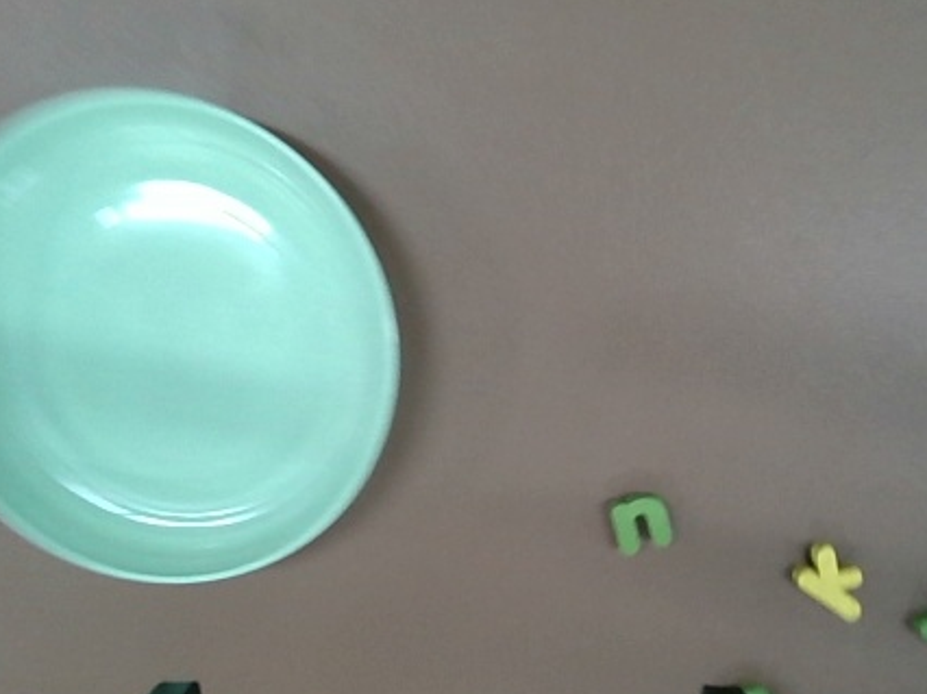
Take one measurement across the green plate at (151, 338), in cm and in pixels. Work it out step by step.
Actual span: about 19.8 cm
Edge pixels: (150, 92), (150, 579)
Apparent span = 579 - 92 = 487 px
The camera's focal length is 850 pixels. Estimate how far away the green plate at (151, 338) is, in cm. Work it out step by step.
Depth = focal length * actual span / apparent span = 850 * 19.8 / 487 = 34.6 cm
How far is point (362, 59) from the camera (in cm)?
33.7
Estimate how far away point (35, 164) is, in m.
0.334
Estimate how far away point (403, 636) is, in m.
0.392
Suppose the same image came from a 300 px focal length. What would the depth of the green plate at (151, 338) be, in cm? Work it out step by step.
Depth = focal length * actual span / apparent span = 300 * 19.8 / 487 = 12.2 cm
